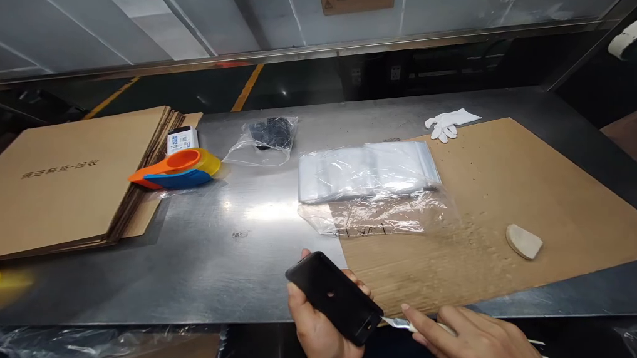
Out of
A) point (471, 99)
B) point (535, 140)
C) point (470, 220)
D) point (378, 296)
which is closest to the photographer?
point (378, 296)

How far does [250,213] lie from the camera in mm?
466

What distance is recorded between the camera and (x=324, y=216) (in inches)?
16.21

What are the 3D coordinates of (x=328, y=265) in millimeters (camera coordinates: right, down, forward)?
(12, 135, 233)

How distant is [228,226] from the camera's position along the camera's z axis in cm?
46.1

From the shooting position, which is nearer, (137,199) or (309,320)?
(309,320)

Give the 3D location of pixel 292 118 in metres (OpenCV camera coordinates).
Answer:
(-0.072, -0.238, 0.620)

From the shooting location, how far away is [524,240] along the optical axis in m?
0.283

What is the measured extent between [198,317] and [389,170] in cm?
48.3

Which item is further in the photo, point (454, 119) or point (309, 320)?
point (454, 119)

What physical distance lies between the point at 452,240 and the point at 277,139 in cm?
47.2

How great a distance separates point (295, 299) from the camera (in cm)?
20.2

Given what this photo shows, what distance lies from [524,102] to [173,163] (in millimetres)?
948

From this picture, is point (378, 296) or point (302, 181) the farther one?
point (302, 181)

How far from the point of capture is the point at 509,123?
441 mm

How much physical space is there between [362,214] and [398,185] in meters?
0.107

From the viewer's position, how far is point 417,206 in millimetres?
370

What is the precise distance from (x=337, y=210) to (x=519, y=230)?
0.336m

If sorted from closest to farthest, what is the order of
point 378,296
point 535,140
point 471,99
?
point 378,296 → point 535,140 → point 471,99

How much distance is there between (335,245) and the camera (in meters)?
0.374

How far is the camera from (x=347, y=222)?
1.277 feet

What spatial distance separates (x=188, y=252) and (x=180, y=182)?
8.68 inches

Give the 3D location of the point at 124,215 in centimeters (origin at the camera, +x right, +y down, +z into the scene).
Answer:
(-43.3, 11.0, 53.7)
